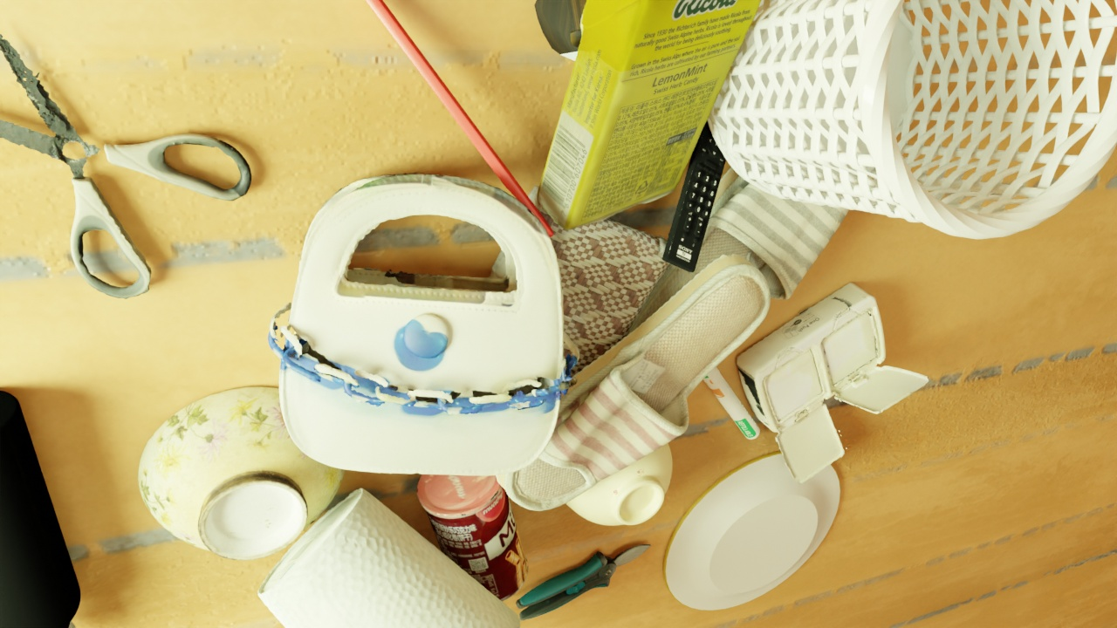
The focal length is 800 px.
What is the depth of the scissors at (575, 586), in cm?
81.1
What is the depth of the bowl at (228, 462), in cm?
57.6
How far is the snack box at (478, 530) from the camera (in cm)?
67.6
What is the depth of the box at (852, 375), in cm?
76.7
